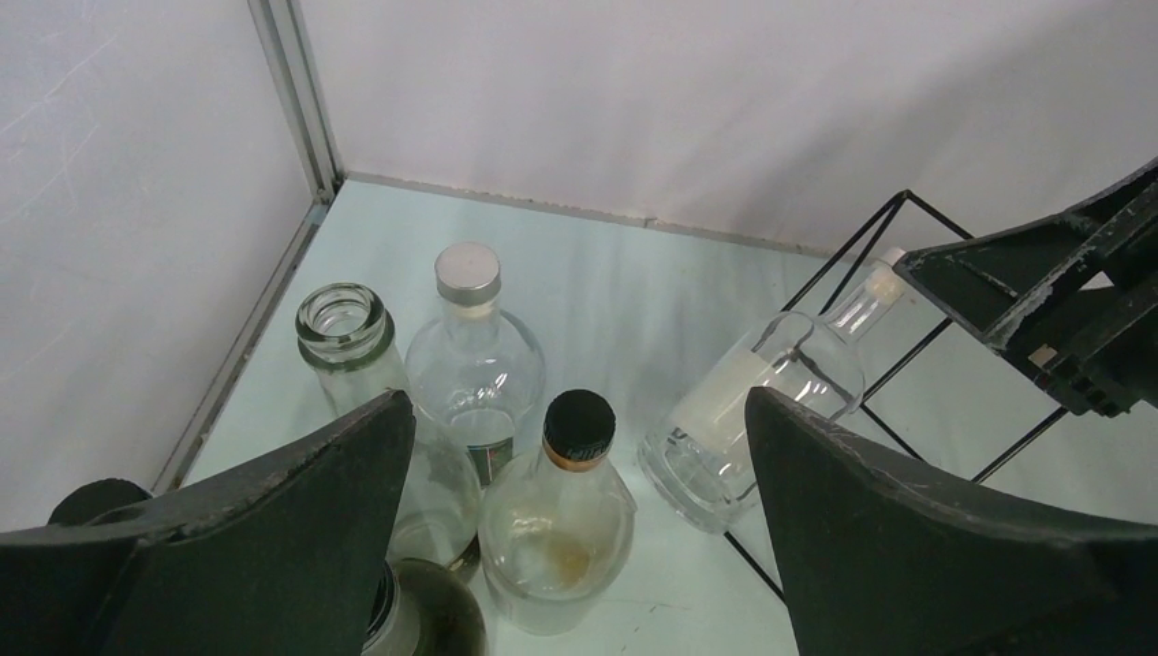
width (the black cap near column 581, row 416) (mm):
28
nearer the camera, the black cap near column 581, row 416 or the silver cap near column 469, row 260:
black cap
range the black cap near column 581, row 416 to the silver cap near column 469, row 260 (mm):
112
